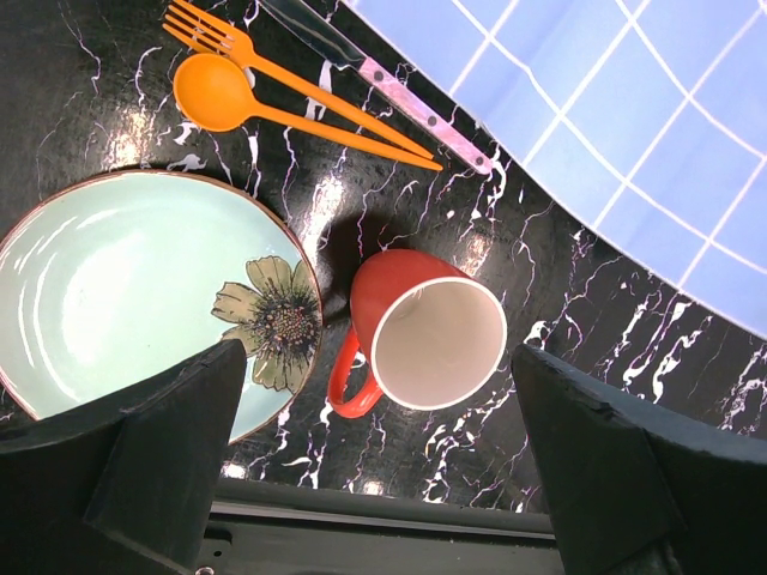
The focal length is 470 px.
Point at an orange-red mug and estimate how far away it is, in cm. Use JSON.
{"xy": [427, 330], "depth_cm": 33.3}
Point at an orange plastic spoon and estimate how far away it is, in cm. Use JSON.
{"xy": [211, 89], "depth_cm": 26.6}
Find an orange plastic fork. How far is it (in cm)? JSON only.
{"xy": [200, 30], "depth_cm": 26.4}
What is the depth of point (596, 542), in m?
0.094
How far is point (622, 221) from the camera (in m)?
0.393
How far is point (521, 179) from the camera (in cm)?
35.5
